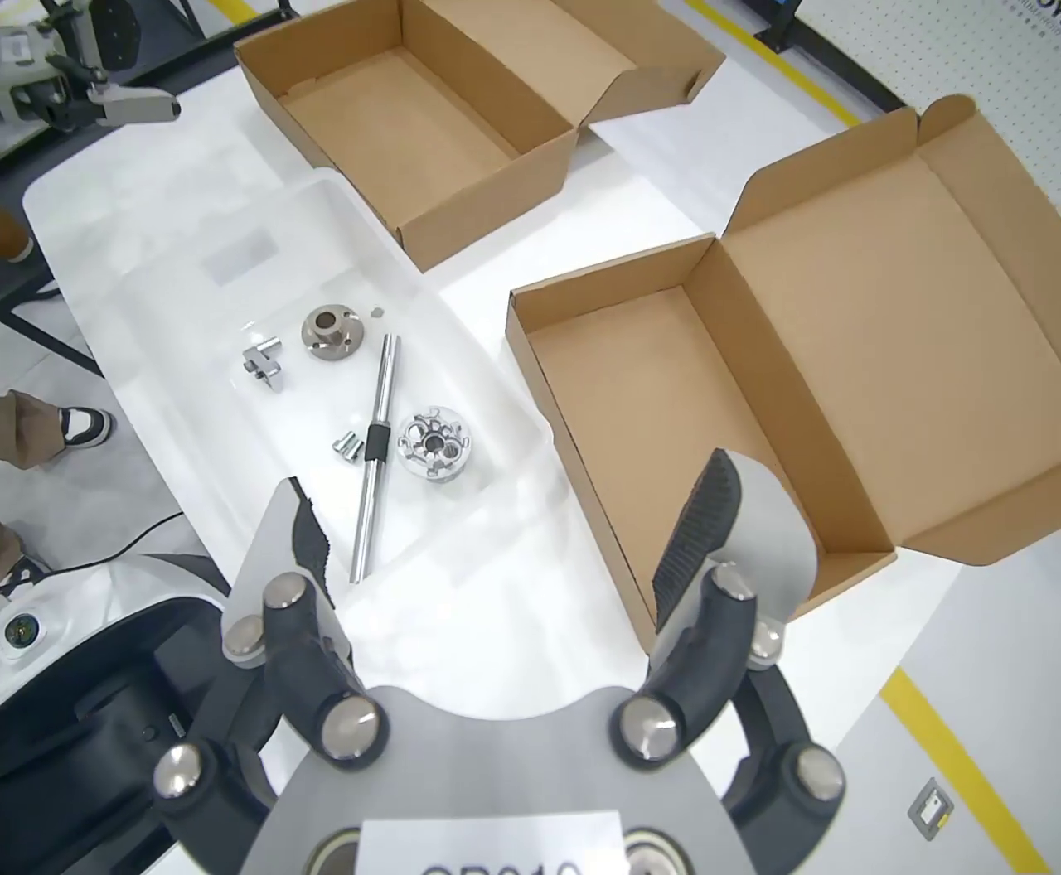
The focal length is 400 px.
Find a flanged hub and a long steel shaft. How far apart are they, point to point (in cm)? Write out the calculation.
Flanged hub: at (331, 330), depth ≈ 35.7 cm
Long steel shaft: at (379, 448), depth ≈ 34.0 cm
Gap across the image ≈ 11.8 cm
Depth gap = 35.7 - 34.0 = 1.7 cm
Distance = √(gap across the image² + depth gap²) = √(11.8² + 1.7²) = 11.9 cm
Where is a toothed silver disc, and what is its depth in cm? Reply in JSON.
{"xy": [431, 443], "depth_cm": 34.4}
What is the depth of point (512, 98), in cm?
41.6
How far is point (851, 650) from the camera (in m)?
0.336
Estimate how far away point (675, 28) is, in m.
0.436
